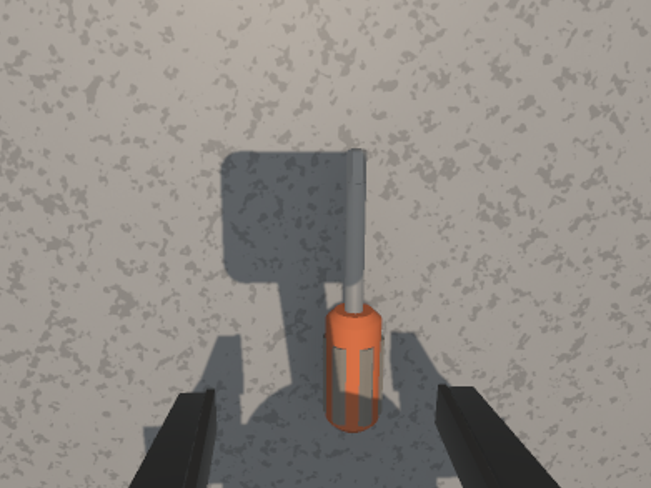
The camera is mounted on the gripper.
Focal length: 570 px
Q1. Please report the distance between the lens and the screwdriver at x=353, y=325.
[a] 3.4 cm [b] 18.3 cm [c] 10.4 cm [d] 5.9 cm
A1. b

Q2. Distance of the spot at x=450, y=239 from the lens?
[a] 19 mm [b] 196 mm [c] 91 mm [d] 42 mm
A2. b

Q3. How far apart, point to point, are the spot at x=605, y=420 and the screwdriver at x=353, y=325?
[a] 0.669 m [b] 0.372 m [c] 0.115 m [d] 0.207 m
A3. c

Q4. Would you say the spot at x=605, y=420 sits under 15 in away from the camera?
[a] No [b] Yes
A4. b

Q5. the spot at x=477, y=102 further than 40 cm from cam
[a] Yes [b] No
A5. b

